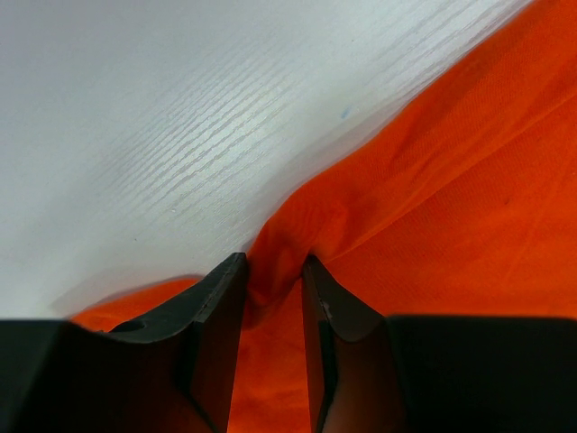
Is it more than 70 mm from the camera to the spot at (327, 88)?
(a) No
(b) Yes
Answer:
(b) Yes
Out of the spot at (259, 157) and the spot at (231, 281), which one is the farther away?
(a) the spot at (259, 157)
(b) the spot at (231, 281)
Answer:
(a) the spot at (259, 157)
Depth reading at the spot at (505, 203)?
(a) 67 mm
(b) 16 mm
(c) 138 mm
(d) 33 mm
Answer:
(c) 138 mm
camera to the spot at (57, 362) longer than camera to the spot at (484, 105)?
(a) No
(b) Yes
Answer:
(a) No
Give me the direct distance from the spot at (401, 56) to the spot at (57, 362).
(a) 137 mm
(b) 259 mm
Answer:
(a) 137 mm
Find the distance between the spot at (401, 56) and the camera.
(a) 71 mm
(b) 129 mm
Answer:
(b) 129 mm
